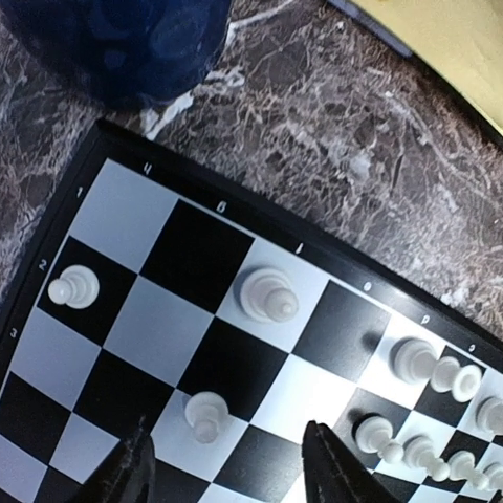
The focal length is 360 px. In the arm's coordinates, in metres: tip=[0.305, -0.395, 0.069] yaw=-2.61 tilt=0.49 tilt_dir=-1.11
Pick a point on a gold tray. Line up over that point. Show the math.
Gold tray: pixel (479, 44)
Where the gripper would land: (225, 403)
Gap right in the picture ≈ 0.157 m
Gap up in the picture ≈ 0.180 m
Picture right, in the arm's axes = (cos(yaw), sin(yaw)) = (cos(-2.61), sin(-2.61)) = (-0.862, -0.507)
Picture up, in the arm's axes = (-sin(yaw), cos(yaw)) = (0.507, -0.862)
Move = gap right × picture right + gap up × picture up = 0.157 × (-0.862, -0.507) + 0.180 × (0.507, -0.862) = (-0.044, -0.235) m
Target = tip + move = (0.305, -0.395) + (-0.044, -0.235) = (0.261, -0.630) m
Distance to move = √((-0.044)² + (-0.235)²) = 0.239 m
Lined up to begin with (within 0.02 m)? 0.239 ≥ 0.02, so no
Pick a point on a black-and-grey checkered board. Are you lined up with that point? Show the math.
Black-and-grey checkered board: pixel (165, 334)
Where the gripper would land: (225, 403)
Gap right in the picture ≈ -0.022 m
Gap up in the picture ≈ 0.027 m
Picture right, in the arm's axes = (cos(yaw), sin(yaw)) = (cos(-2.61), sin(-2.61)) = (-0.862, -0.507)
Picture up, in the arm's axes = (-sin(yaw), cos(yaw)) = (0.507, -0.862)
Move = gap right × picture right + gap up × picture up = -0.022 × (-0.862, -0.507) + 0.027 × (0.507, -0.862) = (0.033, -0.012) m
Target = tip + move = (0.305, -0.395) + (0.033, -0.012) = (0.338, -0.407) m
Distance to move = √(0.033² + (-0.012)²) = 0.035 m
Lined up (within 0.02 m)? 0.035 ≥ 0.02, so no
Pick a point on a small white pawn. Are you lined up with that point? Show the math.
Small white pawn: pixel (372, 434)
Where the gripper would land: (225, 403)
Gap right in the picture ≈ 0.058 m
Gap up in the picture ≈ -0.016 m
Picture right, in the arm's axes = (cos(yaw), sin(yaw)) = (cos(-2.61), sin(-2.61)) = (-0.862, -0.507)
Picture up, in the arm's axes = (-sin(yaw), cos(yaw)) = (0.507, -0.862)
Move = gap right × picture right + gap up × picture up = 0.058 × (-0.862, -0.507) + (-0.016) × (0.507, -0.862) = (-0.058, -0.016) m
Target = tip + move = (0.305, -0.395) + (-0.058, -0.016) = (0.247, -0.411) m
Distance to move = √((-0.058)² + (-0.016)²) = 0.060 m
Lined up (within 0.02 m)? 0.060 ≥ 0.02, so no
